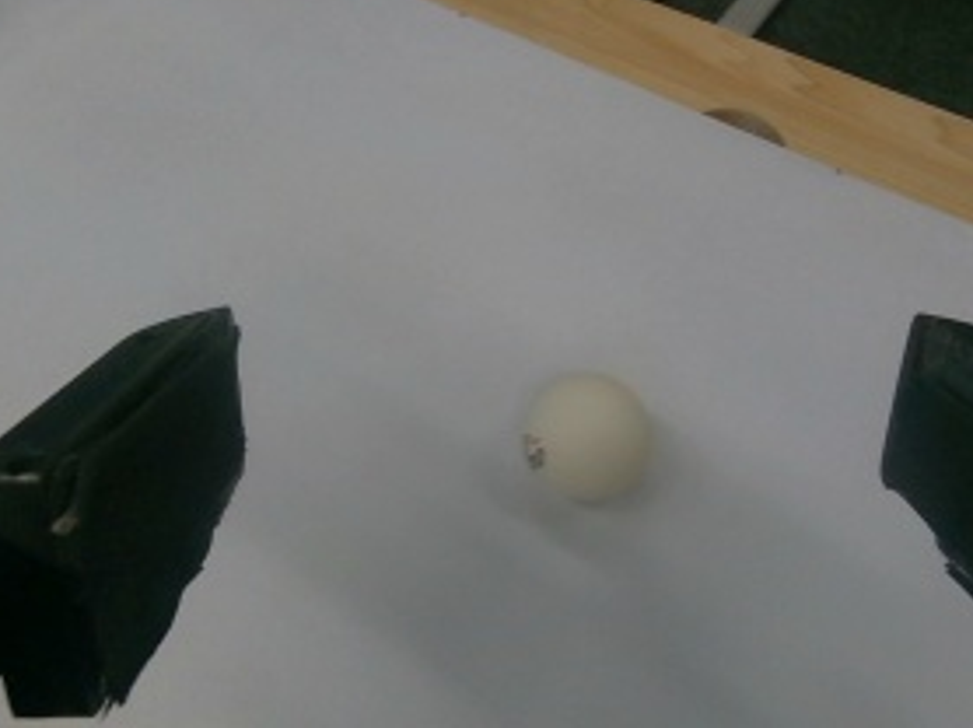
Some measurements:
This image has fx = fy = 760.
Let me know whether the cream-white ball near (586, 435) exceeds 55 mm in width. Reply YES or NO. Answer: NO
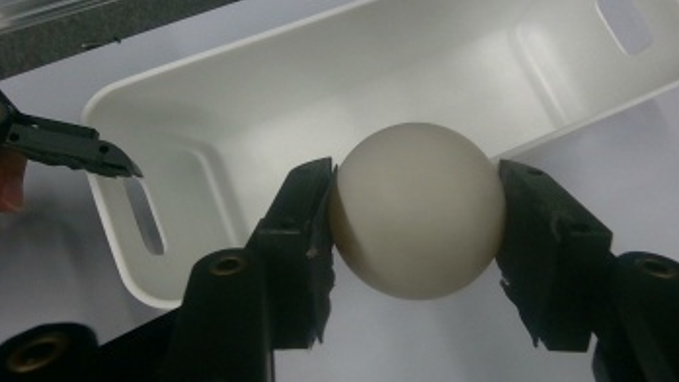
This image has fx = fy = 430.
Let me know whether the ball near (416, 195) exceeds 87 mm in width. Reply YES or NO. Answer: NO
